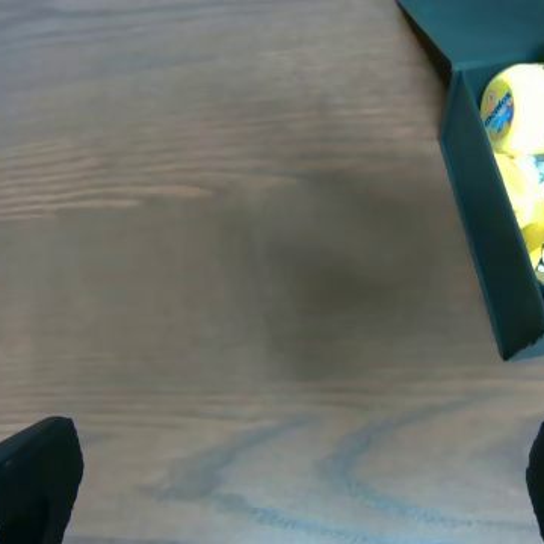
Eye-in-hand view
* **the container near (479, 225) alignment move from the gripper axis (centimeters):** right: 12.1 and down: 4.5
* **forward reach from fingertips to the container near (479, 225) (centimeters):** 24.2
